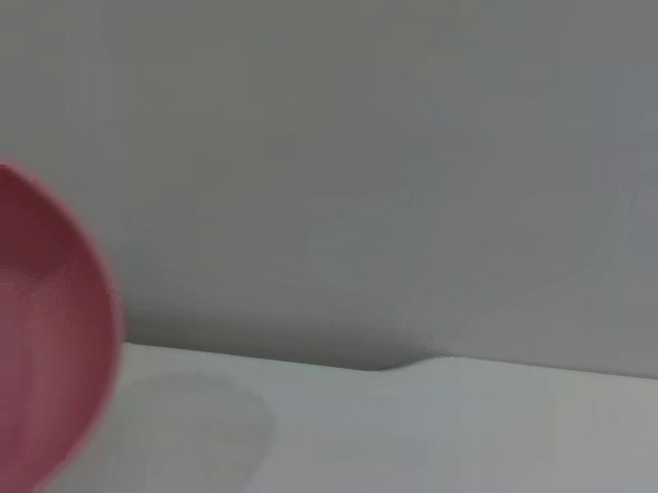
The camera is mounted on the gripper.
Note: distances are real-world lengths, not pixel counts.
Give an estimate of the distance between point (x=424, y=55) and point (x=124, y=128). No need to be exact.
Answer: Roughly 183 millimetres
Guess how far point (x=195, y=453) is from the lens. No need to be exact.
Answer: Roughly 379 millimetres
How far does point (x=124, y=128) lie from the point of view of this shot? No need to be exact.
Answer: Roughly 377 millimetres
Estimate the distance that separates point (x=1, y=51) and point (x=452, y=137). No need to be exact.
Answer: Roughly 262 millimetres
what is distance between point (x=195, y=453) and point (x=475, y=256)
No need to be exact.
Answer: Roughly 210 millimetres
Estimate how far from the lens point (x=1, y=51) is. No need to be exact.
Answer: Roughly 359 millimetres
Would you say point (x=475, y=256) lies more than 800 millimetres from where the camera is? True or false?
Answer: False
